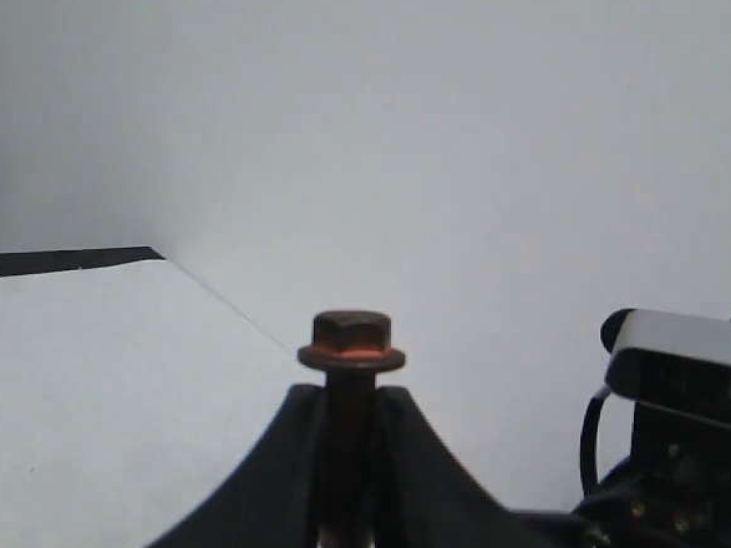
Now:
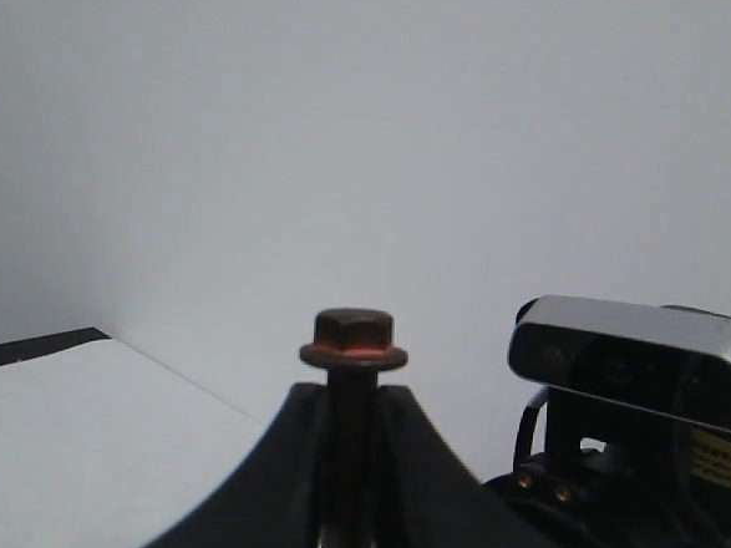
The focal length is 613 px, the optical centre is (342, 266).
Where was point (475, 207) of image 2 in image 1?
[549, 188]
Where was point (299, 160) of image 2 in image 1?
[376, 120]
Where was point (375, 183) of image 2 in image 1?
[449, 153]
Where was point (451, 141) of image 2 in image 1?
[535, 118]
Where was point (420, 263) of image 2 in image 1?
[483, 238]
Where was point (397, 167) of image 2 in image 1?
[475, 139]
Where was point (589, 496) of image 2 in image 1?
moved
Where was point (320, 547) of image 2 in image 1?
moved
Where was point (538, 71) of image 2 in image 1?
[638, 56]
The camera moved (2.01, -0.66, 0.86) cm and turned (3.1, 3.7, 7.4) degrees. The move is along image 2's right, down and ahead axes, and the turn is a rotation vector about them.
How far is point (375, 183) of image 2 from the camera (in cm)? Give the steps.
In image 1: (449, 153)
Lens distortion: small
Corrected for the turn = (449, 153) rotated by (-3.1, -3.7, -7.4) degrees = (395, 178)
Parallax in x = 395 - 375 = 20 px
Pixels from centre = 395 - 342 = 53 px
Depth = (focal length × move right - pixels from centre × move ahead) / parallax = (613 × 2.01 - 53 × 0.86) / 20 = (1232.13 - 45.58) / 20 = 1186.55 / 20 = 59.3 cm
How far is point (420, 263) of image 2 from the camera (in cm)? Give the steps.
In image 1: (483, 238)
Lens distortion: small
Corrected for the turn = (483, 238) rotated by (-3.1, -3.7, -7.4) degrees = (439, 256)
Parallax in x = 439 - 420 = 19 px
Pixels from centre = 439 - 342 = 97 px
Depth = (focal length × move right - pixels from centre × move ahead) / parallax = (613 × 2.01 - 97 × 0.86) / 19 = (1232.13 - 83.42) / 19 = 1148.71 / 19 = 60.5 cm
